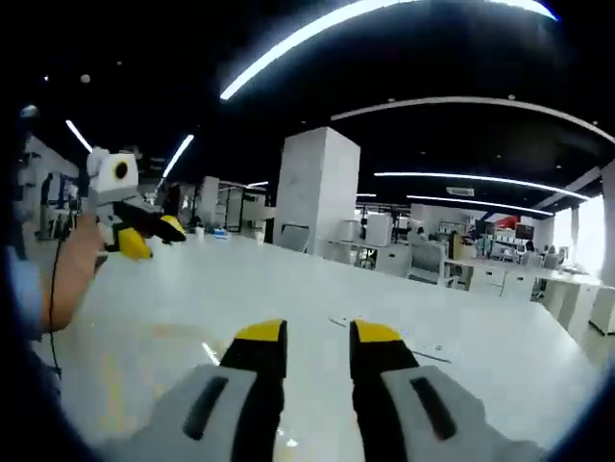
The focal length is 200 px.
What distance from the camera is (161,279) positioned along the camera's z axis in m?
0.48

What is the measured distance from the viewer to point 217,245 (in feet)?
4.02

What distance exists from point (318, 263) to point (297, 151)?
2.86 m

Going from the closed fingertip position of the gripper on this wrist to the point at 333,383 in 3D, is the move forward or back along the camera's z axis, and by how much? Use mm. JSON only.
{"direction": "forward", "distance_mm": 106}

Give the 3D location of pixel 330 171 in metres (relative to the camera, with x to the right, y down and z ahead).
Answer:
(0.164, -1.002, 3.165)

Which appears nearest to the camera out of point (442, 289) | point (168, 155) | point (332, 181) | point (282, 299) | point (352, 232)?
point (282, 299)

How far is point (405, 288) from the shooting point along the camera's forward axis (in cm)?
77.0

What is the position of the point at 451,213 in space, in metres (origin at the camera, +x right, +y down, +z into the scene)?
(3.643, -0.576, 4.762)

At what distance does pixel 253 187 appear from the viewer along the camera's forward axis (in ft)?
17.33

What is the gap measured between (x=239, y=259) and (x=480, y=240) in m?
5.15

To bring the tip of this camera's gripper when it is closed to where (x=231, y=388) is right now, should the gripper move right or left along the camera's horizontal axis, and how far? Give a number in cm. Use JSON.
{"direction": "left", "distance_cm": 4.0}

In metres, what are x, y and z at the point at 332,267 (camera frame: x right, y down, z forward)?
(0.064, 0.176, 1.067)

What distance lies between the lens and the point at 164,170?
4559mm

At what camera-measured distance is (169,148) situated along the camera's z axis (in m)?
3.99

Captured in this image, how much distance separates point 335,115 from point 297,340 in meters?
3.29

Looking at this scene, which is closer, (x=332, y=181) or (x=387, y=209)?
(x=332, y=181)

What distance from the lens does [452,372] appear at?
0.23 meters

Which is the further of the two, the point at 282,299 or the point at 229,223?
the point at 229,223

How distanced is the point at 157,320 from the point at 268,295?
332mm

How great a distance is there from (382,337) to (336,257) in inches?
131.42

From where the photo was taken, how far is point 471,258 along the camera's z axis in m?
2.15

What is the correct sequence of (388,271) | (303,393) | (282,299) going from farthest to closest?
1. (388,271)
2. (282,299)
3. (303,393)

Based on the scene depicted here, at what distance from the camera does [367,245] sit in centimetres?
251.0

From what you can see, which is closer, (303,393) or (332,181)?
(303,393)

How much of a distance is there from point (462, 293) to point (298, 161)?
10.721ft

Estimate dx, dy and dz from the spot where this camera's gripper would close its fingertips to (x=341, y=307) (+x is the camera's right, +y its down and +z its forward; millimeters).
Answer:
(49, 148, 405)

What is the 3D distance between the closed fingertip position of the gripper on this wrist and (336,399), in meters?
0.18
